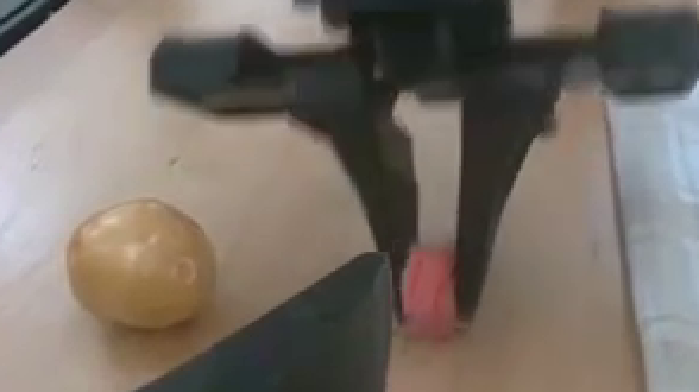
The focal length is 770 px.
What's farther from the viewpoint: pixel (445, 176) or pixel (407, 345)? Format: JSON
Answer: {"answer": "pixel (445, 176)"}
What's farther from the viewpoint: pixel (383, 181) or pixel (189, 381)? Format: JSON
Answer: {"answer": "pixel (383, 181)"}
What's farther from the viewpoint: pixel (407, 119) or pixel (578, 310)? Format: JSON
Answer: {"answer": "pixel (407, 119)"}
